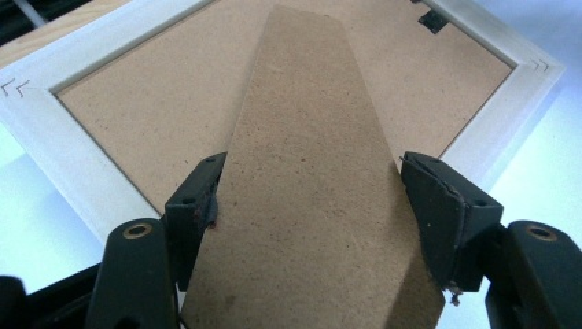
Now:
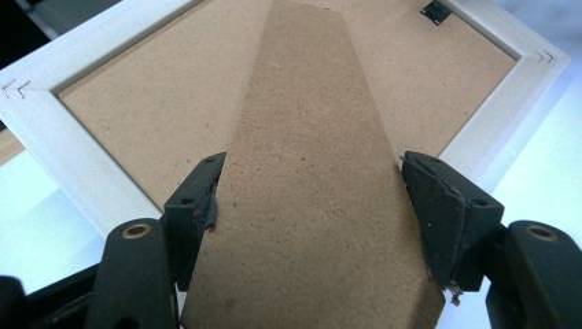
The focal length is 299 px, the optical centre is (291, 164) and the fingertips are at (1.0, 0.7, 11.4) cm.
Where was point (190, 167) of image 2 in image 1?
[188, 168]
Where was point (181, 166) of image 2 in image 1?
[179, 167]
